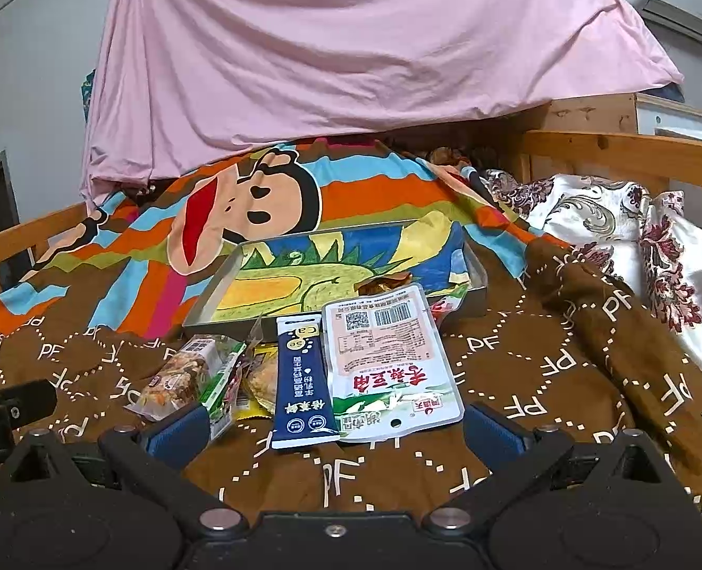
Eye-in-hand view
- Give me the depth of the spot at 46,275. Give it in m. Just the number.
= 0.54
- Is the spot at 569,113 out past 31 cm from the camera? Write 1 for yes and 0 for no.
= 1
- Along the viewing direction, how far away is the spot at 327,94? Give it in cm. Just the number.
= 83
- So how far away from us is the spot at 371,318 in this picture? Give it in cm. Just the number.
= 36
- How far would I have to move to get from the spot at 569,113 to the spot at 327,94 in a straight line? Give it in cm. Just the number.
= 53
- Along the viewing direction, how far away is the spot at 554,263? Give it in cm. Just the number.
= 38
